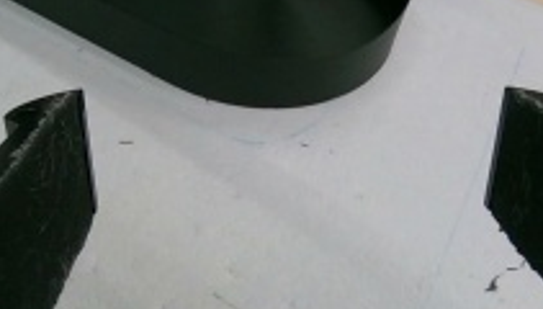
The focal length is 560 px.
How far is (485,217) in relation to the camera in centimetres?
23.1

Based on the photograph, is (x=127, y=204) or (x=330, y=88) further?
(x=330, y=88)

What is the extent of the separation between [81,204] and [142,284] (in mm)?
91

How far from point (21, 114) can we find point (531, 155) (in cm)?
9.1

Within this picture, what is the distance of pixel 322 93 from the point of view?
0.254 meters

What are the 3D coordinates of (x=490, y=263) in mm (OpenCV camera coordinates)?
(83, 42, 217)

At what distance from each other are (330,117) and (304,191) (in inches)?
1.77

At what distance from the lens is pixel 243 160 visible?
231 millimetres

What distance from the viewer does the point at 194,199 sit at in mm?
215

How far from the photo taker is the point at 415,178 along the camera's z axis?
0.239 m

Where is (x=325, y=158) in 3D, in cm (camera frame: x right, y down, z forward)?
(2.3, 0.2, 23.8)

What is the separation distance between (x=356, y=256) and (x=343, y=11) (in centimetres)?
15.0

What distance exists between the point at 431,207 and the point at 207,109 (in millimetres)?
103

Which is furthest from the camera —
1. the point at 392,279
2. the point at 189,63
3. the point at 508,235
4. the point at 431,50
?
the point at 431,50

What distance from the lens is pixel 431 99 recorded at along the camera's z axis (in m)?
0.272

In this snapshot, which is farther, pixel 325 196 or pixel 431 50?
pixel 431 50

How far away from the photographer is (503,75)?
0.292m

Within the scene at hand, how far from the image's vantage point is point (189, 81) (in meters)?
0.246

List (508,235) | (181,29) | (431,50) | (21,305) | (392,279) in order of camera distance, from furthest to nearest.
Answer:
1. (431,50)
2. (181,29)
3. (392,279)
4. (508,235)
5. (21,305)

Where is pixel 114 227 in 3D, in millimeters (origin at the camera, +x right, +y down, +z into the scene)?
(-57, 27, 202)

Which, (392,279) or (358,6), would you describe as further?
(358,6)

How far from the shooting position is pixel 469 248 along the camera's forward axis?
220mm

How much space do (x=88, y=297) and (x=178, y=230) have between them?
39 millimetres
